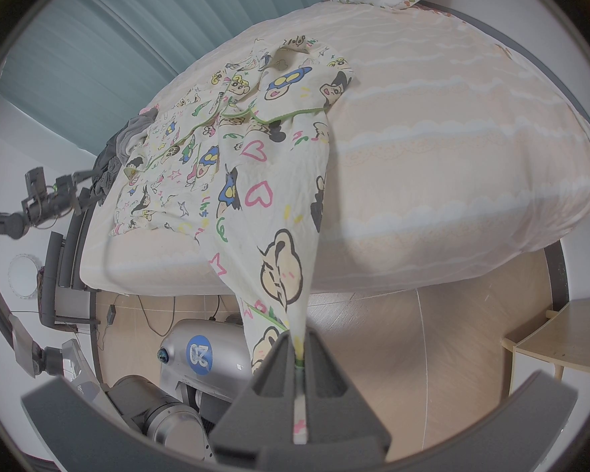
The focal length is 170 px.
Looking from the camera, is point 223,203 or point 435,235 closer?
point 435,235

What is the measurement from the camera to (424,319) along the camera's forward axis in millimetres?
396

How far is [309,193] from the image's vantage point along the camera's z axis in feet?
0.344

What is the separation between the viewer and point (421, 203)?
11.2cm

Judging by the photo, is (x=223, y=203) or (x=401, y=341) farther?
(x=401, y=341)

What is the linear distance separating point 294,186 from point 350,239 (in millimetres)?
62

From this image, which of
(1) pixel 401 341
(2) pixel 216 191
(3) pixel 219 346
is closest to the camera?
(2) pixel 216 191

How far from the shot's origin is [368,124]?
139 millimetres

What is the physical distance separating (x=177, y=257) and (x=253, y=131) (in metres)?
0.176

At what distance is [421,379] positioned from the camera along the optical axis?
33.8 centimetres

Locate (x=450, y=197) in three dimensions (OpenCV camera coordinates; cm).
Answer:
(11.7, -3.0, 10.1)

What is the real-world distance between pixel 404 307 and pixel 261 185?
519 millimetres

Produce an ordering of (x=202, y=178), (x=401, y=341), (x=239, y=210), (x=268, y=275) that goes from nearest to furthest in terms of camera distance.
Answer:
1. (x=268, y=275)
2. (x=239, y=210)
3. (x=202, y=178)
4. (x=401, y=341)

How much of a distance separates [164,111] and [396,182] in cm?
82.0

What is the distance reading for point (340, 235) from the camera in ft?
0.443

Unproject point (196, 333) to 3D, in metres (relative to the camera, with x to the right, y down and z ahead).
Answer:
(-0.246, 0.243, 0.359)

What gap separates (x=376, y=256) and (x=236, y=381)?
374 mm

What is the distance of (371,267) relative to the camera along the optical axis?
145 millimetres

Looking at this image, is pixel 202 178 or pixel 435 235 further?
pixel 202 178

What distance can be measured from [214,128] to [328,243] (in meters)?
0.245

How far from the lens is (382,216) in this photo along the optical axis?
0.123 m

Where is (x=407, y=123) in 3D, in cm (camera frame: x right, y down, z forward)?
(10.3, -10.4, 12.5)

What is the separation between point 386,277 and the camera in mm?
156
